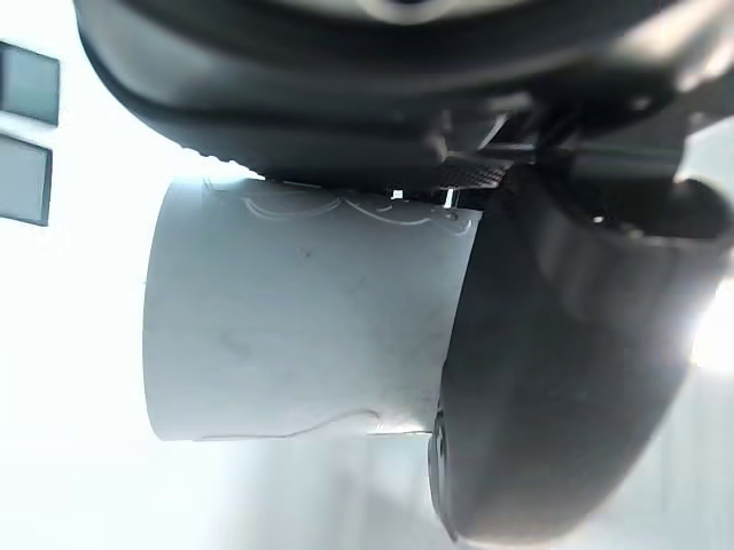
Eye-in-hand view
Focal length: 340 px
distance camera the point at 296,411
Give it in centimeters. approximately 7.2 cm
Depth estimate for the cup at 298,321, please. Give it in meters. approximately 0.067 m
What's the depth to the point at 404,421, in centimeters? approximately 7.5 cm
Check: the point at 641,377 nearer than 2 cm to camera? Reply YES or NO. NO
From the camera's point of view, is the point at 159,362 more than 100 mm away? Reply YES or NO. NO
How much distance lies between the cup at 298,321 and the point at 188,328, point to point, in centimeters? approximately 2.1 cm
